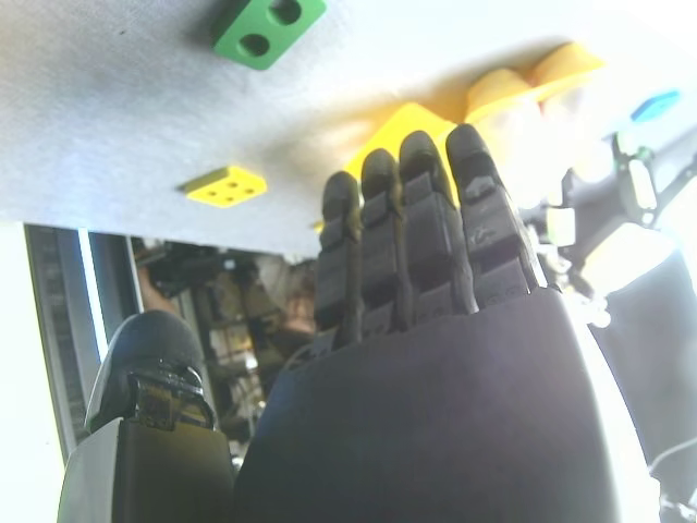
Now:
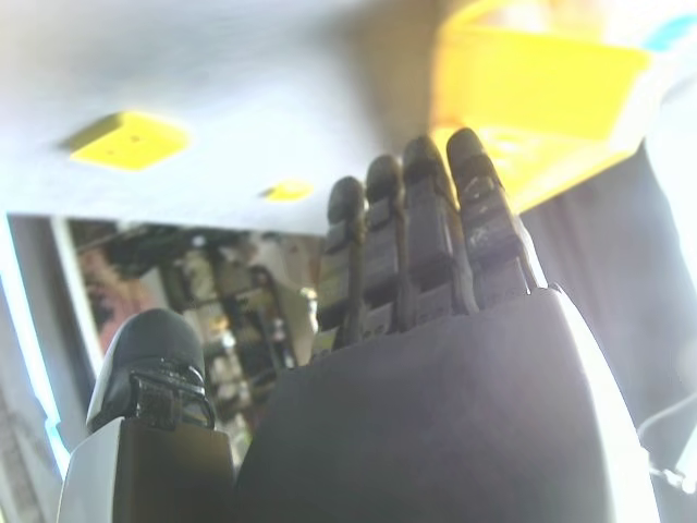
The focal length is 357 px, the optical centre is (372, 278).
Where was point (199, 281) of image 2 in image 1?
[227, 302]
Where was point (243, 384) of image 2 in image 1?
[261, 403]
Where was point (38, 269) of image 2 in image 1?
[112, 282]
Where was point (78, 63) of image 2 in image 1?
[214, 136]
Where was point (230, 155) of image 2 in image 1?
[294, 196]
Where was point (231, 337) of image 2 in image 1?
[253, 357]
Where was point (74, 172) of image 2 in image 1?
[179, 206]
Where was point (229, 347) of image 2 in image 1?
[251, 367]
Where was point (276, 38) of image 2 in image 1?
[348, 119]
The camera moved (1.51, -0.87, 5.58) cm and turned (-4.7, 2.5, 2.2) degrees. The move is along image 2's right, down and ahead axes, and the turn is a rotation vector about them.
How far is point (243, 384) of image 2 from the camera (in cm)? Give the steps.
In image 1: (261, 403)
Lens distortion: small
Corrected for the turn = (261, 403) rotated by (4.7, -2.5, -2.2) degrees = (251, 377)
Parallax in x = 251 − 243 = 8 px, too small to triangulate
Depth by eye ≈ 142.9 cm
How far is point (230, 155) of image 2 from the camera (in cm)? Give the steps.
In image 1: (294, 196)
Lens distortion: small
Corrected for the turn = (294, 196) rotated by (4.7, -2.5, -2.2) degrees = (272, 167)
Parallax in x = 272 − 230 = 42 px
Pixels from centre = 272 − 372 = -100 px
Depth = (focal length × move right − pixels from centre × move ahead) / parallax = (357 × 1.51 − (-100) × 5.58) / 42 = (539.07 − (-558)) / 42 = 1097.07 / 42 = 26.1 cm
